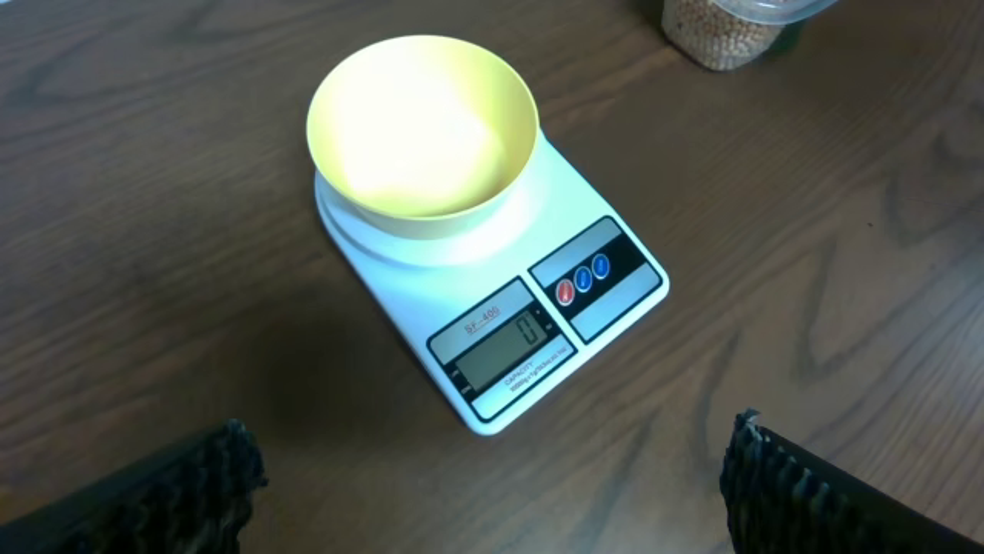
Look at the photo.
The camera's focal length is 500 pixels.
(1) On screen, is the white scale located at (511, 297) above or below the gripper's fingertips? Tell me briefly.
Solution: The white scale located at (511, 297) appears above the gripper's fingertips in the image.
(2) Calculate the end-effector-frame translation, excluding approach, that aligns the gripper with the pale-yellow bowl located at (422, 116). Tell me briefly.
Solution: The move is 4.5 cm left and 2.6 cm up.
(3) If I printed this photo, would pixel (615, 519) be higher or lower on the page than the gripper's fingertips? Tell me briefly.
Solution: In the photo, pixel (615, 519) appears lower than the gripper's fingertips.
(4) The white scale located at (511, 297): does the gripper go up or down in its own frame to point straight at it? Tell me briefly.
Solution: The gripper should go down.
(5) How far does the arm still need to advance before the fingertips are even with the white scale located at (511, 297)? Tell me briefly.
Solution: I'd say 18.3 cm.
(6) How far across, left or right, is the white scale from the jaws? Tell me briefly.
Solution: For the white scale: 0.9 cm right.
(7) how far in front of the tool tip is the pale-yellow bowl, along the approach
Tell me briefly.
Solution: Around 24.7 cm to go.
